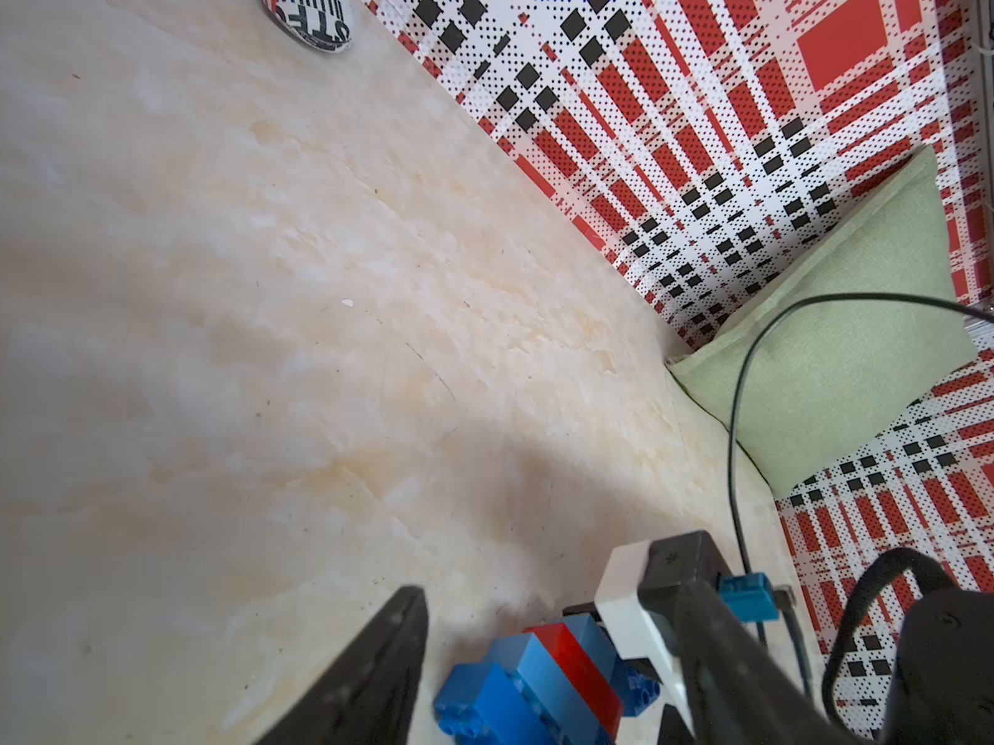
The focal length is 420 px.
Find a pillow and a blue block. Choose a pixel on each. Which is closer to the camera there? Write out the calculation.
Pillow: at (848, 361), depth ≈ 58.4 cm
Blue block: at (517, 653), depth ≈ 21.1 cm
Comparison: 21.1 < 58.4
Answer: blue block
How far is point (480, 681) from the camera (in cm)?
19.2
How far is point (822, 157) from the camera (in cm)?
53.9
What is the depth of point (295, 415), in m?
0.203
